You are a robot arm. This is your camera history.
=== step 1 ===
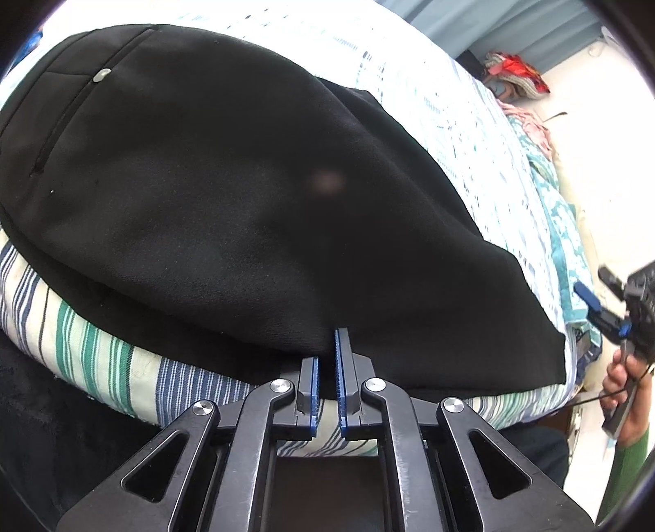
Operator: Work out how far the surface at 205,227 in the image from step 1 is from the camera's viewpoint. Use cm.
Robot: 10.3
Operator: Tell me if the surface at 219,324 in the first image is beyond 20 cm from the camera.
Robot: Nope.
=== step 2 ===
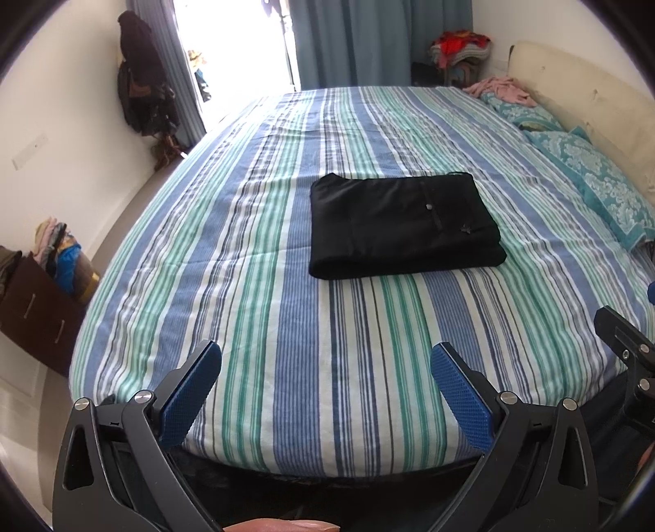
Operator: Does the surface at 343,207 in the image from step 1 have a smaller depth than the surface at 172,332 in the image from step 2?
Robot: Yep.
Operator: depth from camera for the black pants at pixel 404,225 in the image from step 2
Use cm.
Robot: 36.5
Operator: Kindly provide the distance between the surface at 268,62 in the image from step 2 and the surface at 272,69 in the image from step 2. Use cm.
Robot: 9.8
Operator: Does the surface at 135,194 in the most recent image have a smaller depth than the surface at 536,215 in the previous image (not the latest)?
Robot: Nope.
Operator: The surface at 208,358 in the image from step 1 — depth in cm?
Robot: 9.6
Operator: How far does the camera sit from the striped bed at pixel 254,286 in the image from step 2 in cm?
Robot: 37.2
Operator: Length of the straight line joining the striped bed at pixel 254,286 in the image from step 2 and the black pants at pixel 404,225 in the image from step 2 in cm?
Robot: 24.4
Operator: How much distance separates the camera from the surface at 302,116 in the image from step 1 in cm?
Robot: 14.1
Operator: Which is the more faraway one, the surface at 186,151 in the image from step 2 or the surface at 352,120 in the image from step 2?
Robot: surface at 186,151 in the image from step 2
